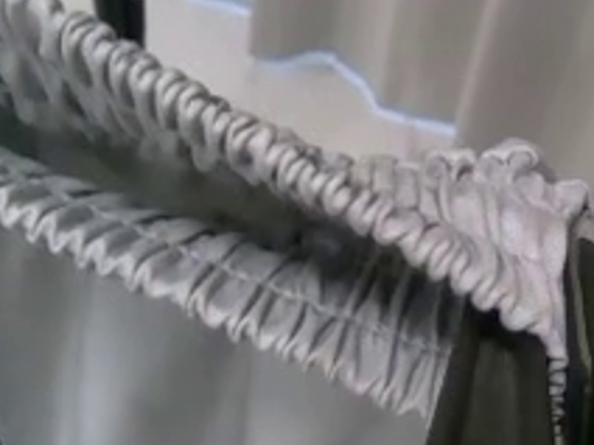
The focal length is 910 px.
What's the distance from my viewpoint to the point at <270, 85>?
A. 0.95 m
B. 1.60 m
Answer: B.
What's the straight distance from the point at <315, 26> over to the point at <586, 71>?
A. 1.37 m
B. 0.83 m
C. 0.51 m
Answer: C.
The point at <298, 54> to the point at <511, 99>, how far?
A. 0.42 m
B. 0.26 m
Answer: A.
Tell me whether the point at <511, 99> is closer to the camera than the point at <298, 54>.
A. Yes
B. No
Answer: A.
